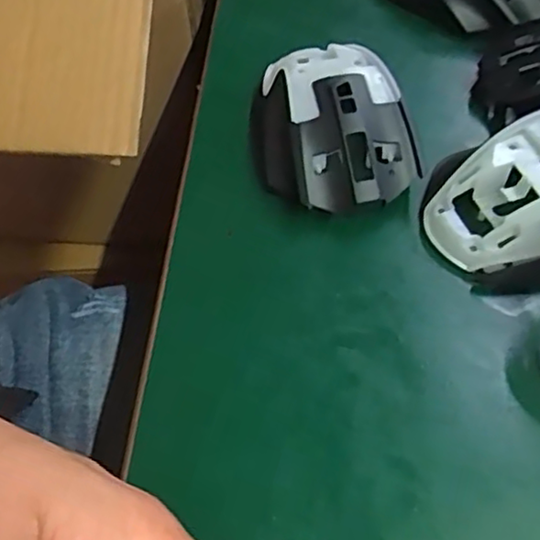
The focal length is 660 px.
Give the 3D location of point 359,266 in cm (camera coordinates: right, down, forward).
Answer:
(4.0, -0.2, 30.0)

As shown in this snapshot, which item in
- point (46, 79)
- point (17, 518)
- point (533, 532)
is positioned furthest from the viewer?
point (46, 79)

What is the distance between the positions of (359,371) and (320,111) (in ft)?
0.397

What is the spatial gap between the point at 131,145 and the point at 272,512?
0.197m

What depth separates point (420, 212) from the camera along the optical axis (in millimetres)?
310

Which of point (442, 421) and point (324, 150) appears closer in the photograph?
point (442, 421)

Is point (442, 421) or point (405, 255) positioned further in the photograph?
point (405, 255)

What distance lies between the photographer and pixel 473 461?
0.255 m

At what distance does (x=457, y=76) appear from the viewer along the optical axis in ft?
1.192

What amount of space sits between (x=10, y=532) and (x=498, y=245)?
0.218 metres

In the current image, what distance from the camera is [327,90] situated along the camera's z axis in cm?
30.9

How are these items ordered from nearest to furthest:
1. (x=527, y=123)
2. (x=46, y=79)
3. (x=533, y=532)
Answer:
(x=533, y=532) < (x=527, y=123) < (x=46, y=79)

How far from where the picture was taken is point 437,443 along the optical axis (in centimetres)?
25.8

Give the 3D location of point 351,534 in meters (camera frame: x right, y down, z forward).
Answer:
(0.027, 0.090, 0.239)

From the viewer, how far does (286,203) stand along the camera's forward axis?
31.9 centimetres

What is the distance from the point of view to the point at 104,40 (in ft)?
1.176

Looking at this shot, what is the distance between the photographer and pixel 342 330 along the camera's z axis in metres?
0.282

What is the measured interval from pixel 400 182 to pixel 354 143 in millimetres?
27

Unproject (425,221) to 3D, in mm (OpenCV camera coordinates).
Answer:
(70, -23, 306)

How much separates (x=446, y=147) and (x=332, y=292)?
4.30 inches

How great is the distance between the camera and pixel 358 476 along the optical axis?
251mm

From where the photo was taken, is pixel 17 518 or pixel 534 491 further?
pixel 534 491

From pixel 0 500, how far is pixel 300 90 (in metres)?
0.233
